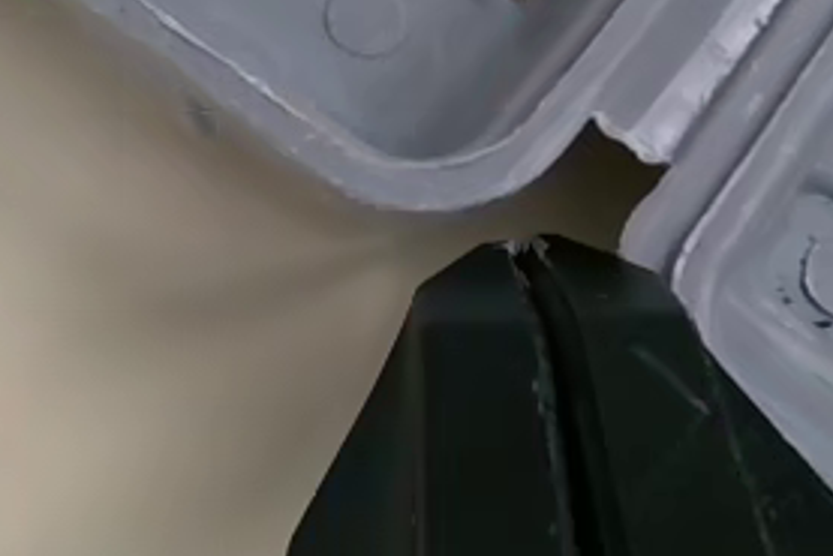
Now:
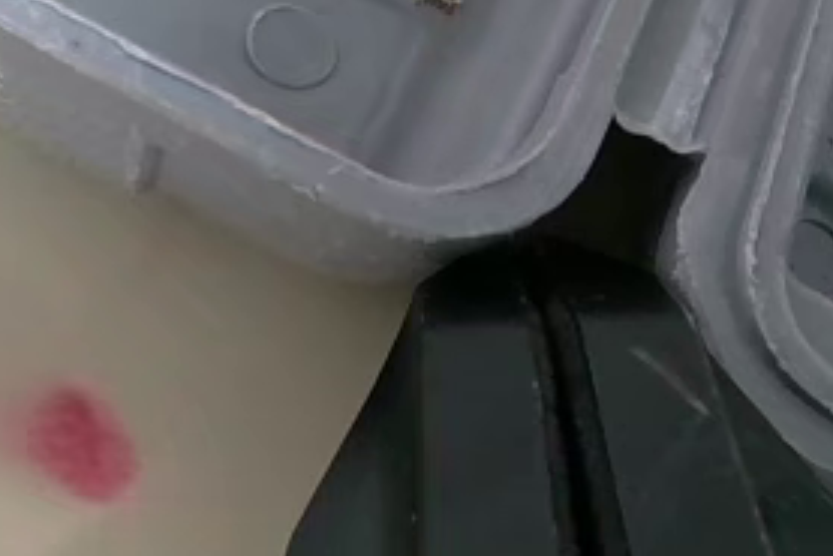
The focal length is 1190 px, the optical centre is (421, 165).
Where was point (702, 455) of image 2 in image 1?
on the gripper
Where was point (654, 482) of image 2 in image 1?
on the gripper
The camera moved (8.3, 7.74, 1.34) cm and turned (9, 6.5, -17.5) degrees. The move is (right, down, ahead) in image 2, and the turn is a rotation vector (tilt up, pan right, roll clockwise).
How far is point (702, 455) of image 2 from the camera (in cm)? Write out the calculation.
In image 1: it moves with the camera, so can't triangulate
Depth by eye ≈ 6.5 cm
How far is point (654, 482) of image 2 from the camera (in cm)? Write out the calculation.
In image 1: it moves with the camera, so can't triangulate
Depth by eye ≈ 6.3 cm
